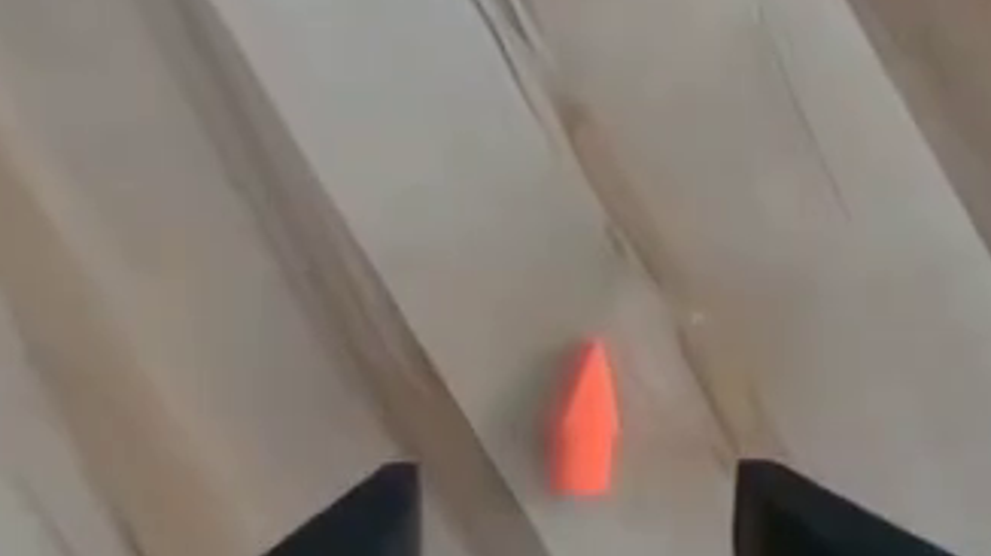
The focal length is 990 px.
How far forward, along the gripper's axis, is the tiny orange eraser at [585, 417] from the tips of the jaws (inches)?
roughly 2.1 inches
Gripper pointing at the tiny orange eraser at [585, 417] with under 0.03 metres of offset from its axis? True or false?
true
